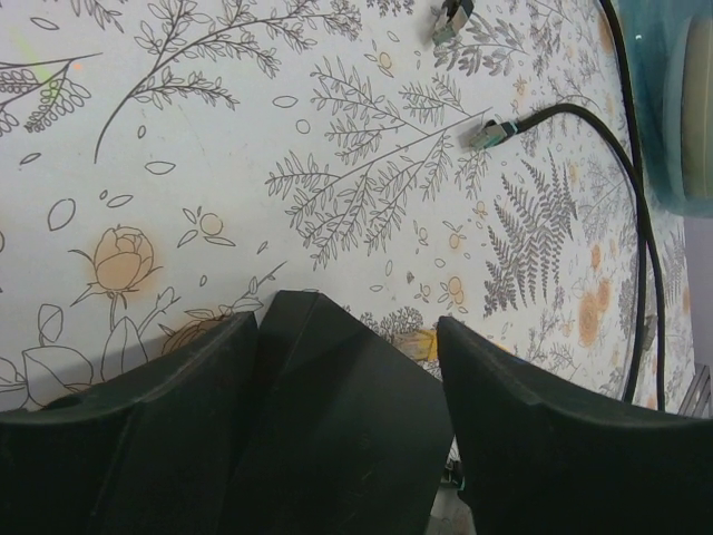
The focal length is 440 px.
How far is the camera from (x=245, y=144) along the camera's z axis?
0.15 meters

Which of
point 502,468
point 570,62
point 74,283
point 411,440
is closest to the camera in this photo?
point 502,468

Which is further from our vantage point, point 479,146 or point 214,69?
point 479,146

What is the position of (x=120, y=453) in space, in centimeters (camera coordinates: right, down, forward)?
(-3.5, 2.8, 6.7)

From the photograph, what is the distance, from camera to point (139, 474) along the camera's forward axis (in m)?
0.07

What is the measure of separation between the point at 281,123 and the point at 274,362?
88 mm

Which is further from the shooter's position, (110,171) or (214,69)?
(214,69)

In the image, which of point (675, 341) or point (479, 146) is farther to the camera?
point (675, 341)

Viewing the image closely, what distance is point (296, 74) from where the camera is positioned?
16.8 centimetres

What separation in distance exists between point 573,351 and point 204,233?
31.0 centimetres

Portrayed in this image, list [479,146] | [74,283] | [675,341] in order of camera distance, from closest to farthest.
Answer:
[74,283] → [479,146] → [675,341]

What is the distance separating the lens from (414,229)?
214 mm

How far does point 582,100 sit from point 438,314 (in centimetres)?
25.6

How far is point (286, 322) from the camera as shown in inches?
5.76

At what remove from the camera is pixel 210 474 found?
108mm

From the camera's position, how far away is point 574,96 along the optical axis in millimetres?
347

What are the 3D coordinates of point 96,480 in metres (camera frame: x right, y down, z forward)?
(-0.035, 0.029, 0.061)

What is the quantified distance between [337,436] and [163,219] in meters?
0.09

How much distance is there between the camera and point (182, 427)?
0.296ft

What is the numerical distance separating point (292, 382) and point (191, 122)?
0.09 metres

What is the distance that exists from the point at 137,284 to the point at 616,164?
0.44 metres

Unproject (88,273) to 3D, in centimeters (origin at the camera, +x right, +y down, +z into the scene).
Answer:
(-7.2, 0.1, 12.1)

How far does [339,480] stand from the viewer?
5.76 inches
